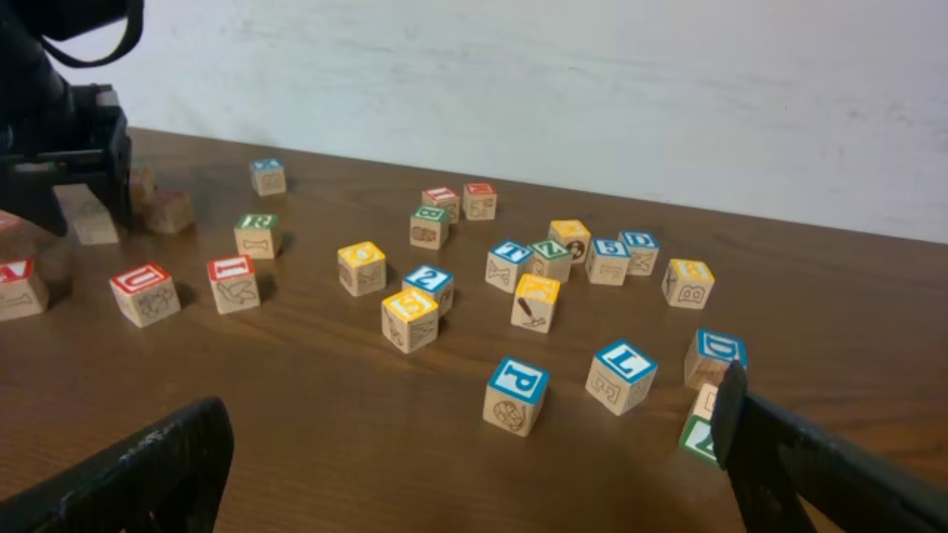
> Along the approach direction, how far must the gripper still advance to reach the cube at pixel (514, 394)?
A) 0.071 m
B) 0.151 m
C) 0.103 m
B
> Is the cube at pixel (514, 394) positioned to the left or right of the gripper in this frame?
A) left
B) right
B
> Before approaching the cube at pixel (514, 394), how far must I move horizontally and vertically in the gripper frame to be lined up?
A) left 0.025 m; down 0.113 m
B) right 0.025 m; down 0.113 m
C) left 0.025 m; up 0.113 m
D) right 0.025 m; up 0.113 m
B
